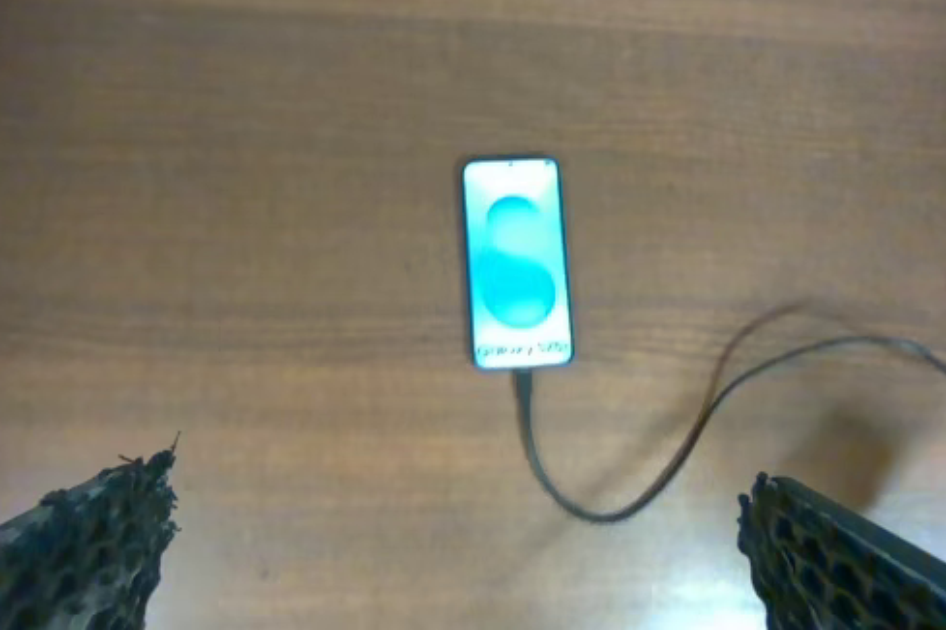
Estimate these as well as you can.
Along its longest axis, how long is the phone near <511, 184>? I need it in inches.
around 6.4 in
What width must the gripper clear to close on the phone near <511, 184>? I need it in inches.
around 2.9 in
